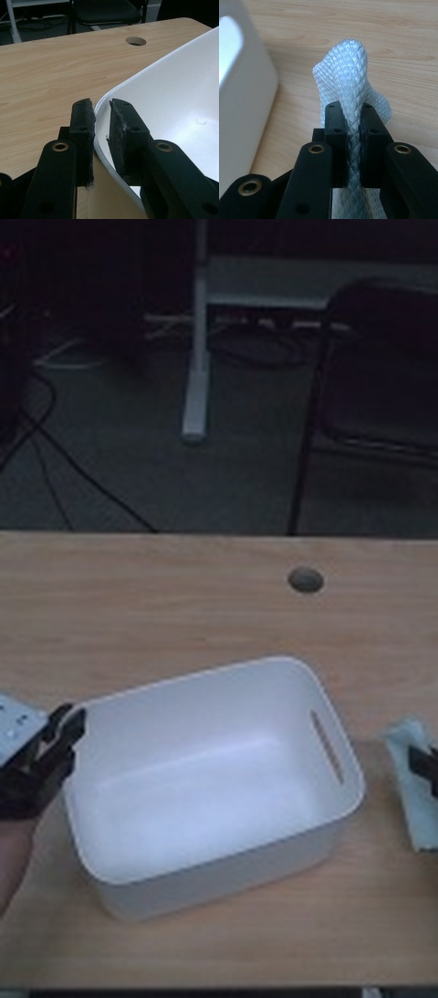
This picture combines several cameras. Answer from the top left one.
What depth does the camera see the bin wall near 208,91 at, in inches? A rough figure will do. Looks like 11 in.
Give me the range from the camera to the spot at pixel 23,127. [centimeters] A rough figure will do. It's about 26 cm away.
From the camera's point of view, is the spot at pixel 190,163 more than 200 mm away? no
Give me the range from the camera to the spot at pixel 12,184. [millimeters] About 56 mm.
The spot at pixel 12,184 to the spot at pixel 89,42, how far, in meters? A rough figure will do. Close to 0.45 m.
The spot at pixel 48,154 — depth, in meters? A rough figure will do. I'd say 0.07 m.
